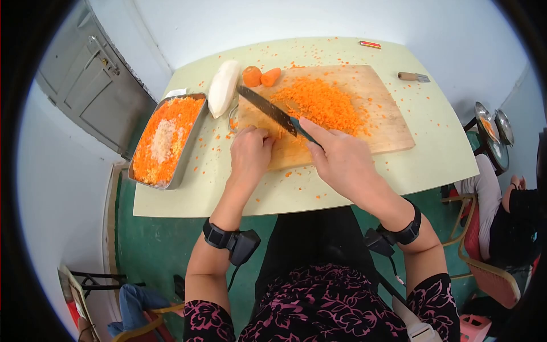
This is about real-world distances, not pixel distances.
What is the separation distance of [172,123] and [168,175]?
143 mm

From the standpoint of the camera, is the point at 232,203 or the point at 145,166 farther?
the point at 145,166

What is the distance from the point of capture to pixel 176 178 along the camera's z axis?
31.2 cm

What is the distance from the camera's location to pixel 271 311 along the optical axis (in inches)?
8.01

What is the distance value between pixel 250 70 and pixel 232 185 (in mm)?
278

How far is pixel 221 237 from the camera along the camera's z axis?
25.7 centimetres

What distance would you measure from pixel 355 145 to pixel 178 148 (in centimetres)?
34.6

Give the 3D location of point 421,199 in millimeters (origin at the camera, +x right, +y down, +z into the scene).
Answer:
(994, 197, 979)

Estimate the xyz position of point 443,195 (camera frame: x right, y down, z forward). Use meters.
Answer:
(1.238, 0.181, 0.941)

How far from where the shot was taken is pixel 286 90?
1.240 ft

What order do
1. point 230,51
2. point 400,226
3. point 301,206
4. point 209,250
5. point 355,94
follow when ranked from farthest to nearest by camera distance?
point 230,51 → point 355,94 → point 301,206 → point 209,250 → point 400,226

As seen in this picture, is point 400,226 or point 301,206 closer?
point 400,226

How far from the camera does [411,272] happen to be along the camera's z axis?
21.3 cm

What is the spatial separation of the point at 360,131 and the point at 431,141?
8.42 inches

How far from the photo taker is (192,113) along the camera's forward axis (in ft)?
1.197

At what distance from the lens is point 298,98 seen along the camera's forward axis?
0.361m

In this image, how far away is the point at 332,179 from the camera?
20.3 centimetres

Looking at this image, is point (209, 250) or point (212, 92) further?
point (212, 92)

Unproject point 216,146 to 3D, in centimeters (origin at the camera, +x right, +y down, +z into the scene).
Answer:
(-15.3, -5.7, 36.6)

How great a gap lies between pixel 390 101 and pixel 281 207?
35.7 cm

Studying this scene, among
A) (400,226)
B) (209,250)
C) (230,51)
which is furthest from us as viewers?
(230,51)

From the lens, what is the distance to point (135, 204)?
1.106ft

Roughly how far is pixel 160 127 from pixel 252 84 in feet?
0.842
